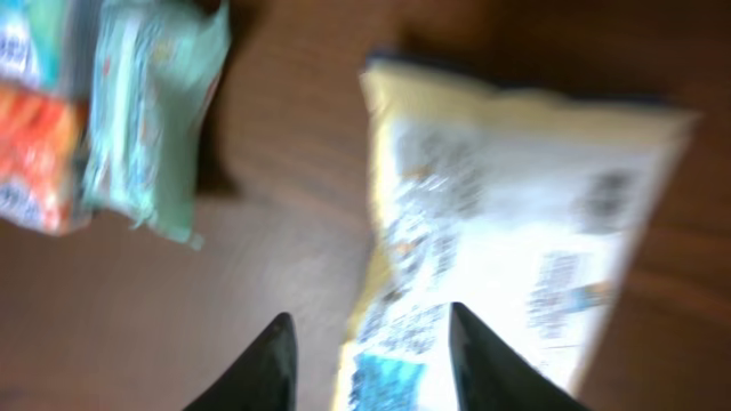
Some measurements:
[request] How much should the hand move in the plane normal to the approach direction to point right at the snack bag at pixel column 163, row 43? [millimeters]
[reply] It's 84mm to the left and 68mm up.
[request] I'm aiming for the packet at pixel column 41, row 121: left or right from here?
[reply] My answer: left.
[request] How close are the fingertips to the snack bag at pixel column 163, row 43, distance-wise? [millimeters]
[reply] Close to 146mm.
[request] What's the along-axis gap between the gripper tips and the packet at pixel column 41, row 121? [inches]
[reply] Something like 4.5in.
